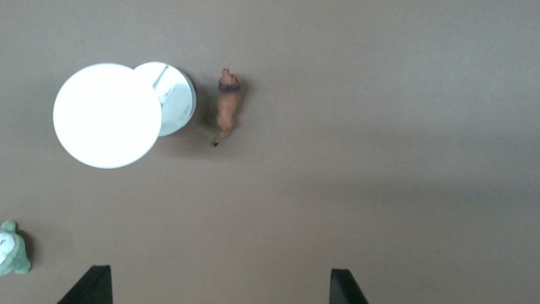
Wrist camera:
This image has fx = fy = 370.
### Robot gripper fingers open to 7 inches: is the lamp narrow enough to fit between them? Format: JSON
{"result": true}

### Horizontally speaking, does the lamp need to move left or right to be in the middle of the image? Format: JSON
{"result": "right"}

